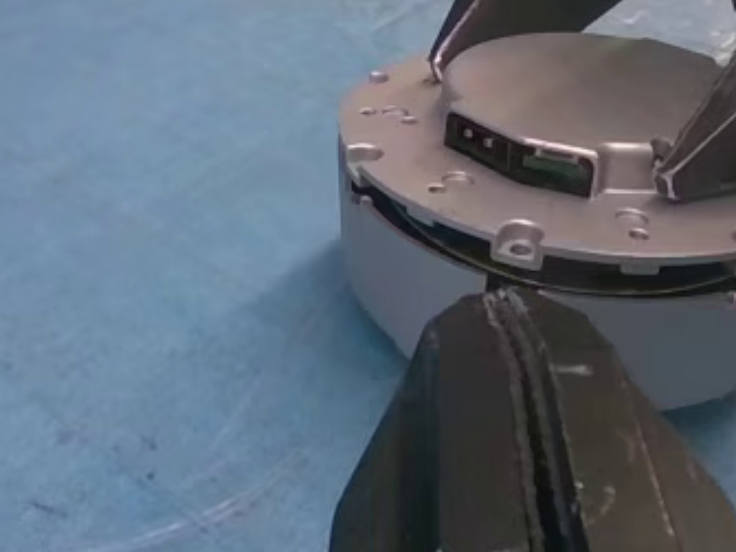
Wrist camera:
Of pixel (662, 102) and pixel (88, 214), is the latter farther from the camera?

Yes

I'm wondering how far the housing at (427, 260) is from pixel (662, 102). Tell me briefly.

Looks like 2.0 inches.

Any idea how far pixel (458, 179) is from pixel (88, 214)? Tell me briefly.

The distance is about 4.0 inches.

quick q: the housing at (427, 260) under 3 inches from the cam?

No

